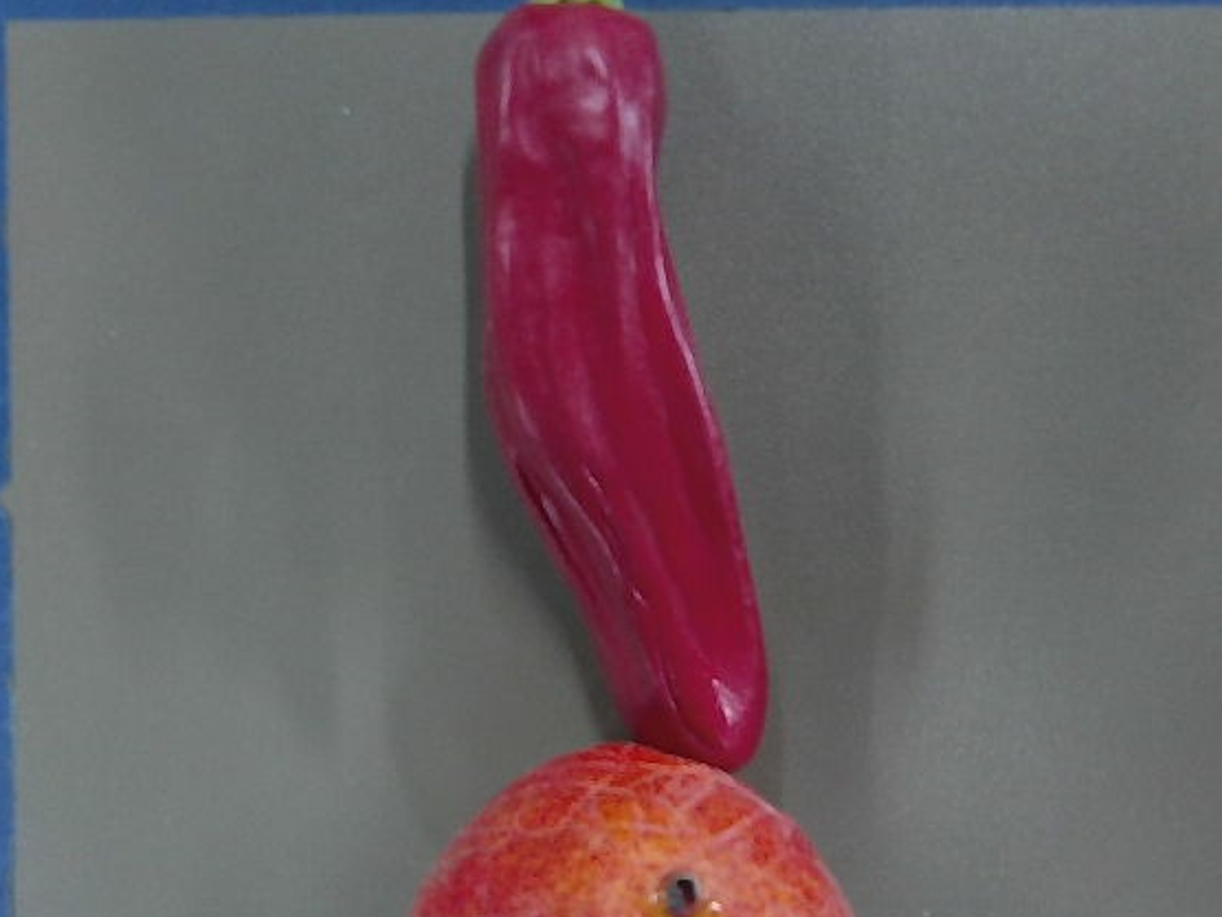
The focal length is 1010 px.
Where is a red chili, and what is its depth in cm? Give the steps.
Pixel: (594, 388)
Opposite edges: (491, 404), (694, 368)
Span in the image = √((694 - 491)² + (404 - 368)²) = 206 px
True span ≈ 3.5 cm
Depth = focal length · true span / span in the image = 1010 · 3.5 / 206 = 17.2 cm
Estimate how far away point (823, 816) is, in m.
0.204
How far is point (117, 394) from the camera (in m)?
0.214
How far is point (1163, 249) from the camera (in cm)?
18.4
